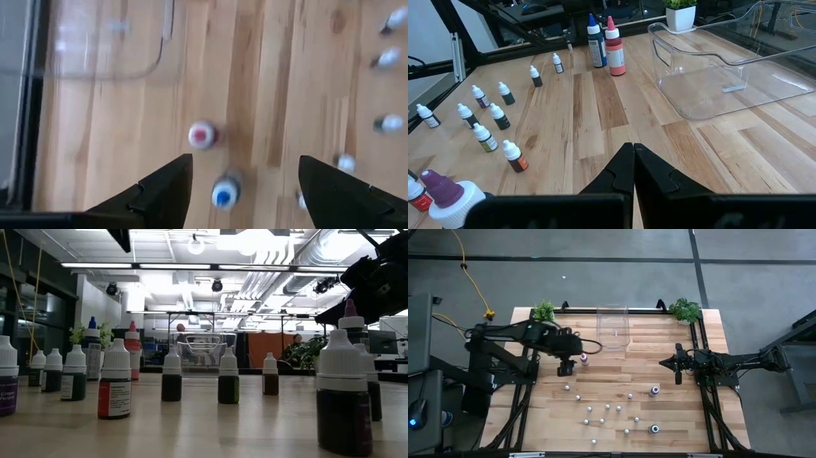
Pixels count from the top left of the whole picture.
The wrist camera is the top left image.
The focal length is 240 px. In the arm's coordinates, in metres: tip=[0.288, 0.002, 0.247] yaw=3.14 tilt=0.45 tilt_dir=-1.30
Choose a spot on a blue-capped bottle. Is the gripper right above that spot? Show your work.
Blue-capped bottle: pixel (225, 193)
Where the gripper would land: (258, 152)
Offset right in the picture ≈ -0.035 m
Offset up in the picture ≈ -0.043 m
Picture right, in the arm's axes = (cos(yaw), sin(yaw)) = (cos(3.14), sin(3.14)) = (-1.000, 0.002)
Picture up, in the arm's axes = (-sin(yaw), cos(yaw)) = (-0.002, -1.000)
Move = offset right · picture right + offset up · picture up = -0.035 · (-1.000, 0.002) + (-0.043) · (-0.002, -1.000) = (0.035, 0.043) m
Goal = tip + move = (0.288, 0.002) + (0.035, 0.043) = (0.323, 0.045) m
Distance to move = √(0.035² + 0.043²) = 0.055 m
Lined up (within 0.02 m)? 0.055 ≥ 0.02, so no
